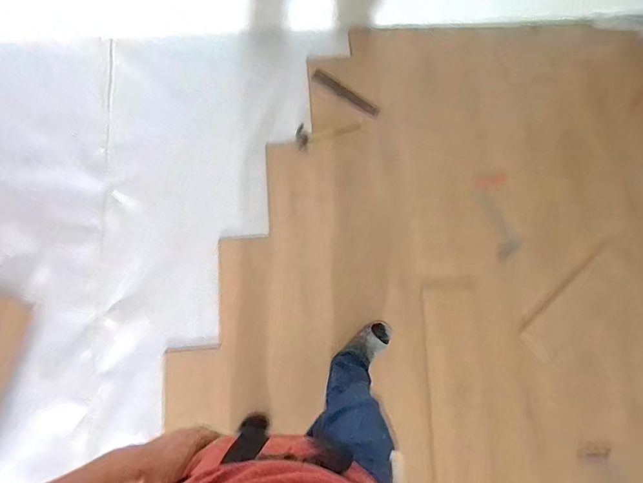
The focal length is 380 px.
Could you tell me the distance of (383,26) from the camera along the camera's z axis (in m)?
1.767

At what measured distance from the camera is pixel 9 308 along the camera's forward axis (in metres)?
1.490

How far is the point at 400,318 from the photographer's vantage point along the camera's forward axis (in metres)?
1.495

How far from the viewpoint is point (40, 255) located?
154.7cm

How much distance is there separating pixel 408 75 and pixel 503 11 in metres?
0.474

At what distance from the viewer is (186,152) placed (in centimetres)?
168.7

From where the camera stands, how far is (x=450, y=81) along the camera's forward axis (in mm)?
1771

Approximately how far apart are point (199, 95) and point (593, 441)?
7.171 feet

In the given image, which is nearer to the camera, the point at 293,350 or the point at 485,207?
the point at 293,350

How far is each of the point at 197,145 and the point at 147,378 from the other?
3.225 ft

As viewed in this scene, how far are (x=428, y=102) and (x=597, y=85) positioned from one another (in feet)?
2.537

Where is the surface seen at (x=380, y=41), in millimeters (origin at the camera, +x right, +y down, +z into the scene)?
(276, -933, 1783)

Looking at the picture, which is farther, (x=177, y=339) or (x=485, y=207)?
(x=485, y=207)

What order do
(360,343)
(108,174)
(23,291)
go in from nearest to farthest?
(360,343), (23,291), (108,174)

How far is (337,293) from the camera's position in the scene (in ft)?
5.197

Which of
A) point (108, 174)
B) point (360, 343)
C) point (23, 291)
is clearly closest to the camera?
point (360, 343)

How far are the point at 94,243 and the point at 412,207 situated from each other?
1.379m

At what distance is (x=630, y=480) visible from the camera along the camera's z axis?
1424 millimetres

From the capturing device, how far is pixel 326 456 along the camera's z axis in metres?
0.397

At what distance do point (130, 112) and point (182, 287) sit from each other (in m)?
0.846

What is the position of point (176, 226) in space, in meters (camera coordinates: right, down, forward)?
(-0.610, -0.061, 1.607)

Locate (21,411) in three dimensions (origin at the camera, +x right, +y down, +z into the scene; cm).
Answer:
(-110.4, 62.4, 140.4)

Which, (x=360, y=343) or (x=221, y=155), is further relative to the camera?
(x=221, y=155)
